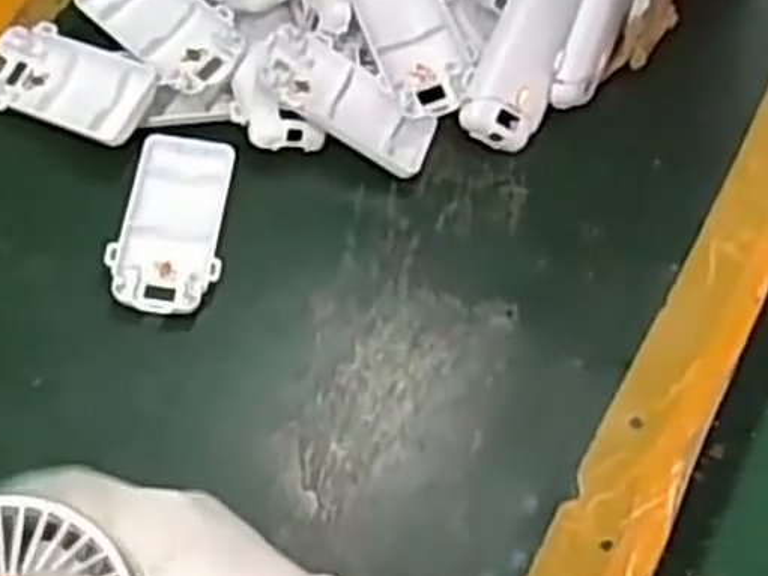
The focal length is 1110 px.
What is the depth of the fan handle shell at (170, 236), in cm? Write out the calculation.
Opposite edges: (179, 137), (155, 315)
Physical size ≈ 8.8 cm
Size in the image = √((179 − 155)² + (315 − 137)²) = 180 px
Distance from the camera = focal length × physical size / size in the image = 1110 × 8.8 / 180 = 54.3 cm
